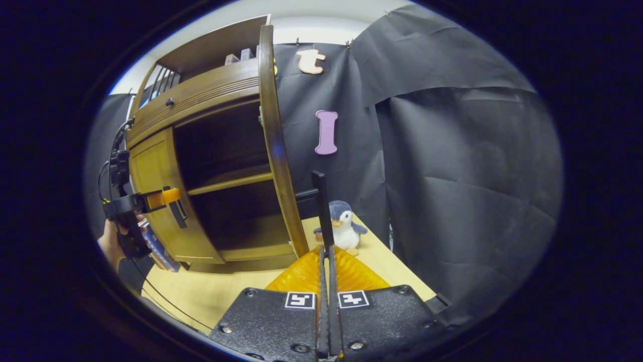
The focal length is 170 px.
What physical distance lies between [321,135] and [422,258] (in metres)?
0.967

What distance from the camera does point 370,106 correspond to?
34.31 inches

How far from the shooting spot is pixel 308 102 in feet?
2.798

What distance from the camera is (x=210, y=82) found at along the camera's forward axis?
9.83 inches

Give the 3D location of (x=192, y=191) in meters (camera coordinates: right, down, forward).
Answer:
(-0.346, 0.020, 0.325)

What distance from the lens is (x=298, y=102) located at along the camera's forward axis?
84.6 centimetres

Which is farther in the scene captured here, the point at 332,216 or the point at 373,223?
the point at 373,223

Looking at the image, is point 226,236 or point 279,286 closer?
point 279,286

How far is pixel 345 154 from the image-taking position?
3.325 ft

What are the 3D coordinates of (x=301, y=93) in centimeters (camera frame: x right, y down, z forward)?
(-12.8, -62.7, 82.4)

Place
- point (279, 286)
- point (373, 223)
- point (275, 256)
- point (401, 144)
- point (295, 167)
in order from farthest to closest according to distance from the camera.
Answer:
point (373, 223)
point (295, 167)
point (401, 144)
point (275, 256)
point (279, 286)

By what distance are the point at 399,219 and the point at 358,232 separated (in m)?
0.502

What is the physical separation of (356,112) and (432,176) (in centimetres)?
67.1

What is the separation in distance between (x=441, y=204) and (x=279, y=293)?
0.636 m

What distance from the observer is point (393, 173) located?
859 mm

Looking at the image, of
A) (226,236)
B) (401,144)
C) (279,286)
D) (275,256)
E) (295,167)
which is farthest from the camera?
(295,167)

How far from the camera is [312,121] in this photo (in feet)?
2.948

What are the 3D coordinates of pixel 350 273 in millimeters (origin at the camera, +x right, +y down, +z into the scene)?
(19, 67, 91)

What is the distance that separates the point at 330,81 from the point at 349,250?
1.055 metres

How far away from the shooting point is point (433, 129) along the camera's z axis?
459 millimetres

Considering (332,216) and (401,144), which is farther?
(401,144)

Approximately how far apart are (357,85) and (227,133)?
868mm

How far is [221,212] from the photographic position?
26.57 inches
